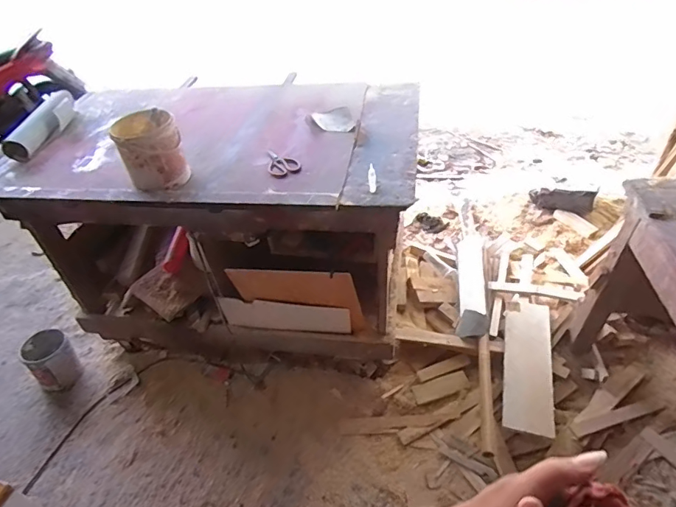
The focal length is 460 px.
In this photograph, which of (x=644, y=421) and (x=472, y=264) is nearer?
(x=644, y=421)

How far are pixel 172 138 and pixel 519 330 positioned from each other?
1460mm

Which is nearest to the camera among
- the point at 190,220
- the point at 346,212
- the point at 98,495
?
the point at 346,212

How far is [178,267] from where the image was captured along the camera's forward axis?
6.016 feet

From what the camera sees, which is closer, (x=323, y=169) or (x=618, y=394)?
(x=323, y=169)

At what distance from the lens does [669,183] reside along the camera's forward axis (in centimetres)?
139.0

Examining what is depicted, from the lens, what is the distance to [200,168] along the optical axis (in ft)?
4.955

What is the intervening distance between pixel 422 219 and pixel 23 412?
216.1cm

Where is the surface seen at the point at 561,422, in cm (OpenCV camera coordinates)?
(79.1, 59.9, 164.6)

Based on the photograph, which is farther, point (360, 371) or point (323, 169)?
point (360, 371)

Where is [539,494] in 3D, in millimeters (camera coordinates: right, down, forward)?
(142, 170, 327)

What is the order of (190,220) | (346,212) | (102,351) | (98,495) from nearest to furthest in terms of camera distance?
(346,212) < (190,220) < (98,495) < (102,351)

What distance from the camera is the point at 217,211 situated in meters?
1.312

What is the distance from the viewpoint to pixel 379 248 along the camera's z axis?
1.377 metres

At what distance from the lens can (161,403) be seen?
1894mm

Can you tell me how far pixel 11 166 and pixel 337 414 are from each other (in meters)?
1.519

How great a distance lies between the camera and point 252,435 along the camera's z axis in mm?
1743

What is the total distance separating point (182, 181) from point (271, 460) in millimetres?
1054

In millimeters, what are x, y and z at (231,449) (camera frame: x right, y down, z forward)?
(-404, 737, 1710)

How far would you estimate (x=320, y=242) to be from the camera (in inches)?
55.38

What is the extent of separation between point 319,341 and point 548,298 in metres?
1.003

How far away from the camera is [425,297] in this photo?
2.065 metres

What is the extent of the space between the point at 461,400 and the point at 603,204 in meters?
1.550
